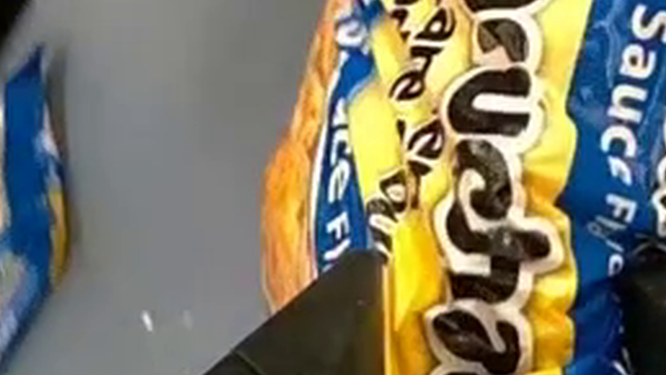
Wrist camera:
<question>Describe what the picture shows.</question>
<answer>A shiny blue and yellow food packet with bold black lettering is seen close up beside black gripper parts, over a grey surface with part of another blue packet at the left edge.</answer>
<question>Give me the depth of the blue-yellow packet at <517, 102>. Use a full sentence.</question>
<answer>The camera's distance to the blue-yellow packet at <517, 102> comes out to 9.1 centimeters.</answer>
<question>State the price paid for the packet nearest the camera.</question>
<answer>Can't tell from the photo</answer>
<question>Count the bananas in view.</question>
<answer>Zero bananas</answer>
